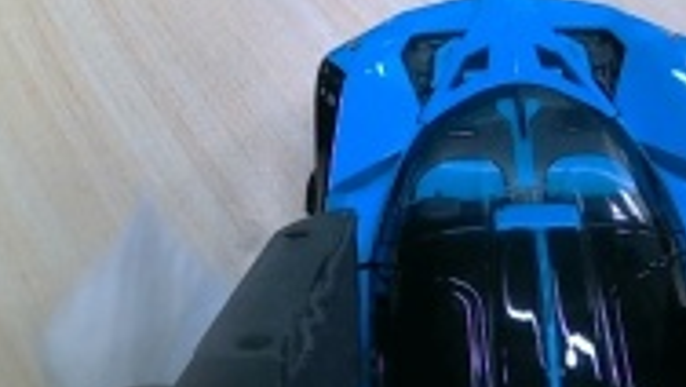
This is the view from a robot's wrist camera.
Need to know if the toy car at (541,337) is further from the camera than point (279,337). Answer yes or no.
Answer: Yes
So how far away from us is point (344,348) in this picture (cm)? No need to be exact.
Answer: 8
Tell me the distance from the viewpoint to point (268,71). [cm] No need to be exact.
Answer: 17
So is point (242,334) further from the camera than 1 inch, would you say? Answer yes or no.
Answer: Yes
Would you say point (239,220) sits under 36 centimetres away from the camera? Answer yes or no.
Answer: Yes
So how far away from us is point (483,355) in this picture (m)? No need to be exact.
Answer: 0.09
